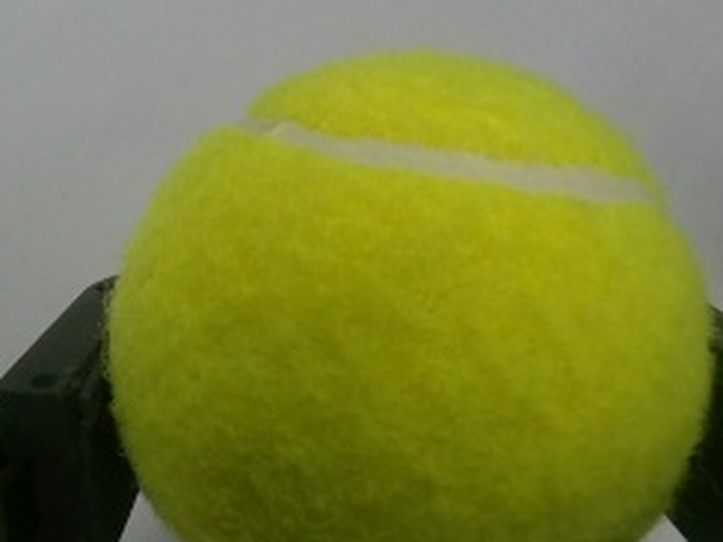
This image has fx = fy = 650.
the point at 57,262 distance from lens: 16.4 centimeters
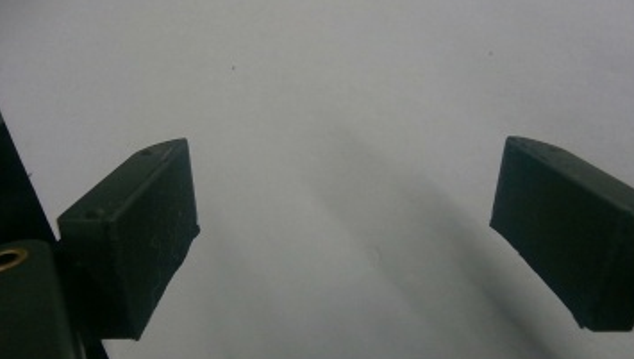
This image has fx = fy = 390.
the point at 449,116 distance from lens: 14.4 centimeters
